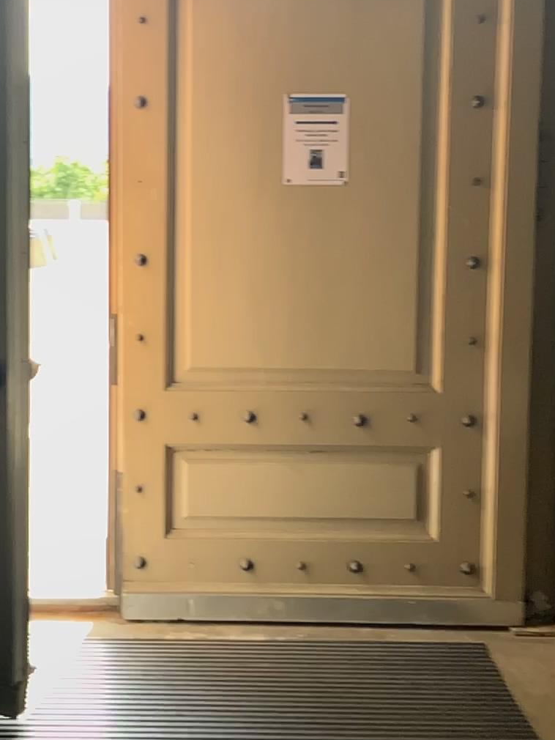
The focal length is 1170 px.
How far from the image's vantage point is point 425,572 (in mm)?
4073

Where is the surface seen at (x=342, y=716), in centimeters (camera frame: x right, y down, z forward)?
(18, 96, 342)

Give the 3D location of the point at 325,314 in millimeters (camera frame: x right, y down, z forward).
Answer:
(160, -184, 3904)

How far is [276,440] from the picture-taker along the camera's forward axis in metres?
3.97

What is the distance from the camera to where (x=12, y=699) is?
3342 mm

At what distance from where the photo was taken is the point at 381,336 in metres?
3.93

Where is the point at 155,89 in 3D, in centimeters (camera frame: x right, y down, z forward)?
(-40, -91, 374)

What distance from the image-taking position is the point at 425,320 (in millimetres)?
3911

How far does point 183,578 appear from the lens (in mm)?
4034

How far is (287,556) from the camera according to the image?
13.3 ft

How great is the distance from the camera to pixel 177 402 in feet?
12.9

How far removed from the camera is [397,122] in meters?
3.80

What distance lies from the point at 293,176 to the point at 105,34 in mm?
772
